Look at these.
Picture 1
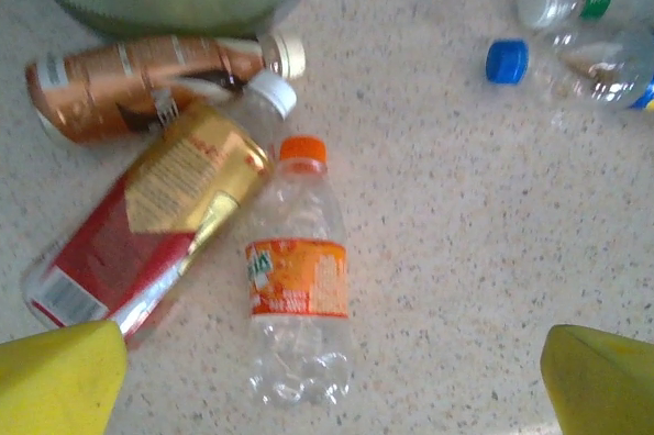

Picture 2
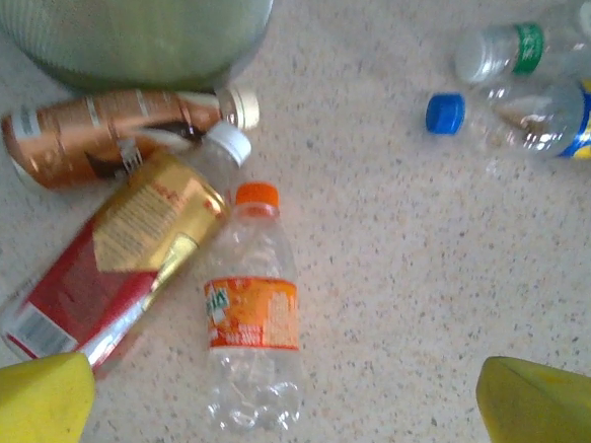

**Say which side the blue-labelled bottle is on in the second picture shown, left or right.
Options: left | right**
right

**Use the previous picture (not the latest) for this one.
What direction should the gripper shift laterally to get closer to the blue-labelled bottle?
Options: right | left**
right

